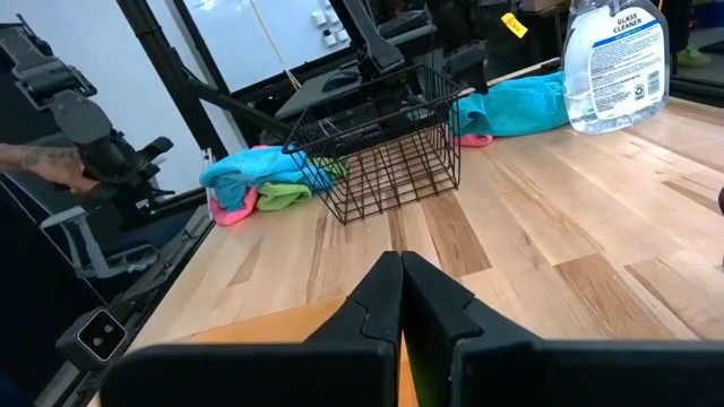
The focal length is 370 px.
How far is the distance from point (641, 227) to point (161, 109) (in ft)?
10.67

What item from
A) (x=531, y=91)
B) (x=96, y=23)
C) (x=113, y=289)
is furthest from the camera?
(x=96, y=23)

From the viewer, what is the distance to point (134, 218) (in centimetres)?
84.0

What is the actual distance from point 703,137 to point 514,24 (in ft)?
0.89

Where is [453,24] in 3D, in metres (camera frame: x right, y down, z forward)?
(0.121, -0.258, 0.522)

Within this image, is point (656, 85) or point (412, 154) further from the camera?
point (412, 154)

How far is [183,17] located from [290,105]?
2.56m

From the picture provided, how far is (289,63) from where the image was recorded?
3589 millimetres

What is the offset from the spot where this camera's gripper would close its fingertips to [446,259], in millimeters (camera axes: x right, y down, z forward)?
(66, 35, 253)

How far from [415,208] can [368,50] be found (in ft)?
1.13

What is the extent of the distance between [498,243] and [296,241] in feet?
0.88

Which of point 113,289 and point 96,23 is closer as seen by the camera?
point 113,289

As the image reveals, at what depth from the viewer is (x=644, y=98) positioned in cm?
44.7

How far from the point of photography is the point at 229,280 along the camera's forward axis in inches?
18.65

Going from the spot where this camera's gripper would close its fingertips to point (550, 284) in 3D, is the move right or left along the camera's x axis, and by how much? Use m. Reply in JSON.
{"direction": "right", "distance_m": 0.134}

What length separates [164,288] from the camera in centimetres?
52.2

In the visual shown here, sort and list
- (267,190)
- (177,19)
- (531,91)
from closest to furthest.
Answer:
(531,91), (267,190), (177,19)

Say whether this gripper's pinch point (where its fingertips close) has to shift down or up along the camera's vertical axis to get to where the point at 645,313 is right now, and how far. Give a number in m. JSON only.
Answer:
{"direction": "down", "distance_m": 0.054}

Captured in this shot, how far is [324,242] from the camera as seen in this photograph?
47.7 centimetres

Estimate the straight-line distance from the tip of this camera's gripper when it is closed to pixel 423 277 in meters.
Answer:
0.02

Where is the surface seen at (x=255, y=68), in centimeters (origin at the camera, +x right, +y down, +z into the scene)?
(-109.4, -131.9, 353.6)

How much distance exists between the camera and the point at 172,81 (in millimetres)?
675

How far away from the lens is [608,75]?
43.5cm

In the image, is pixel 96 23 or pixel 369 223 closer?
pixel 369 223

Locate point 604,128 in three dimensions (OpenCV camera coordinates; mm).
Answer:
(302, -98, 465)

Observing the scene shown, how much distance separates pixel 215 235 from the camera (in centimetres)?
63.0

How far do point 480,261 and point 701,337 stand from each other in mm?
159
